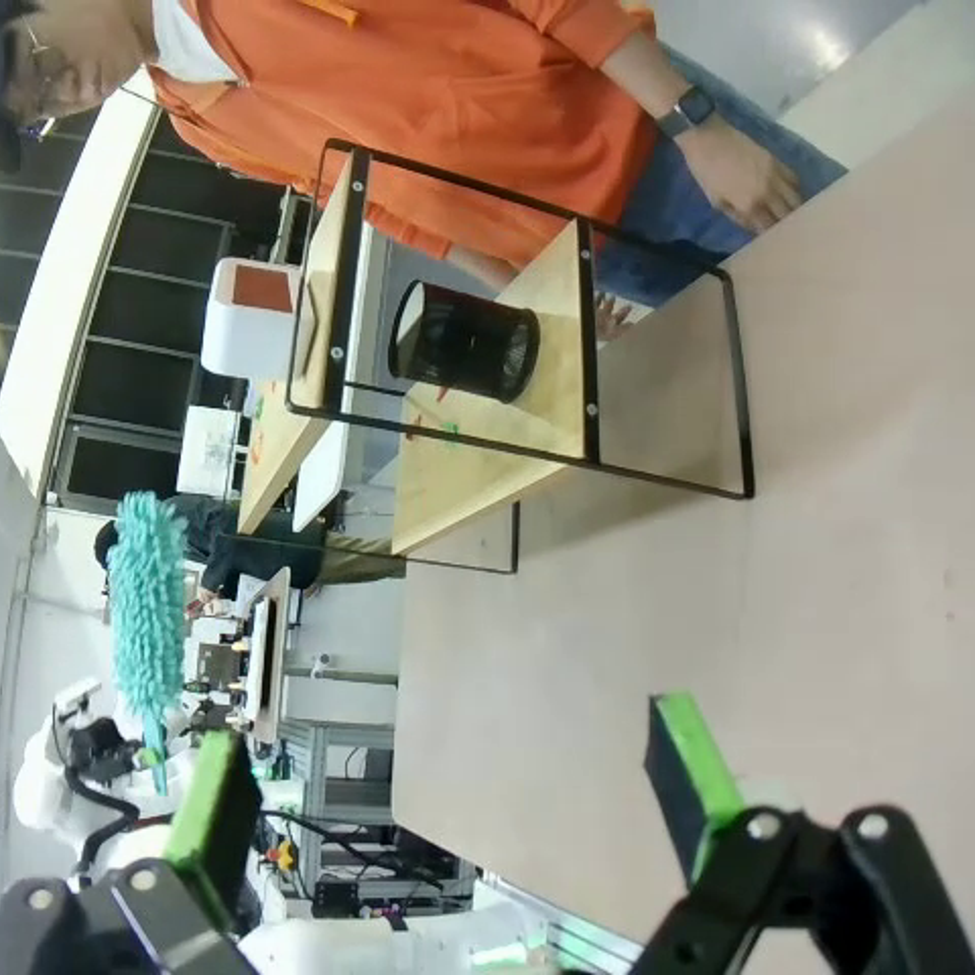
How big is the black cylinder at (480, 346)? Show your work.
Actual span ≈ 11.6 cm
Edges: (395, 325), (535, 360)
Span in pixels = sqrt((535 - 395)^2 + (360 - 325)^2) = 144 px
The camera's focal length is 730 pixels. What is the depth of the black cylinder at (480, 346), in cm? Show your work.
Distance from the camera = focal length * actual span / span in pixels = 730 * 11.6 / 144 = 58.8 cm
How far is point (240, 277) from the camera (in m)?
0.458
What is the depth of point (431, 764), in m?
1.033
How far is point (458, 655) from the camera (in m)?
1.015
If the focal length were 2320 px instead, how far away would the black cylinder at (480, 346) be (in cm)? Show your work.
Distance from the camera = focal length * actual span / span in pixels = 2320 * 11.6 / 144 = 186.9 cm
